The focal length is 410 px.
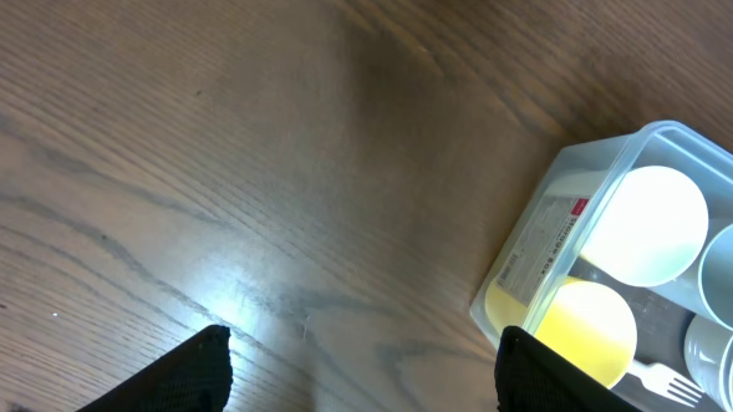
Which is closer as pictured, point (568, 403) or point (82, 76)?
point (568, 403)

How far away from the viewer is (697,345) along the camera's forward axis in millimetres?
337

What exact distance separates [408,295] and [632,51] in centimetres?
26.9

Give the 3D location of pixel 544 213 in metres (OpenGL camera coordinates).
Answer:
(0.130, -0.005, -0.297)

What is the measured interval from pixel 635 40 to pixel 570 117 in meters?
0.082

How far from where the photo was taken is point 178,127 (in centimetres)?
29.2

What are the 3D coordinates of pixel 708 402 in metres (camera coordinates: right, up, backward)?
(0.311, -0.179, -0.372)

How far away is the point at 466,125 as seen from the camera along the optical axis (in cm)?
31.9

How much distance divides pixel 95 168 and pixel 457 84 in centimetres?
27.8

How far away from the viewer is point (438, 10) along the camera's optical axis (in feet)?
1.008

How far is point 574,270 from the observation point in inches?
11.45

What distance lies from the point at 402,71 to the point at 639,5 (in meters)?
0.202

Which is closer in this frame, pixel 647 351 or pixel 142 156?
pixel 142 156

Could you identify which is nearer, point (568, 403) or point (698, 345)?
point (568, 403)

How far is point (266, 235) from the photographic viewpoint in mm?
308

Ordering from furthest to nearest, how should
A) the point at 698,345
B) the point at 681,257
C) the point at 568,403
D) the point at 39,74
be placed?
the point at 698,345
the point at 39,74
the point at 681,257
the point at 568,403

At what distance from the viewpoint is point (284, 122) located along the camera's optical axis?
30.1 cm

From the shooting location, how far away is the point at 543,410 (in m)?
0.073

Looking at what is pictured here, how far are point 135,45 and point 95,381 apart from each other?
254mm

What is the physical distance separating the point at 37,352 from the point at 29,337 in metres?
0.013

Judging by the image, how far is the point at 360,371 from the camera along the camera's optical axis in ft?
1.078

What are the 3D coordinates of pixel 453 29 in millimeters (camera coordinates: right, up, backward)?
(67, 136, -310)

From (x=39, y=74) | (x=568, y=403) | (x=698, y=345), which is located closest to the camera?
(x=568, y=403)
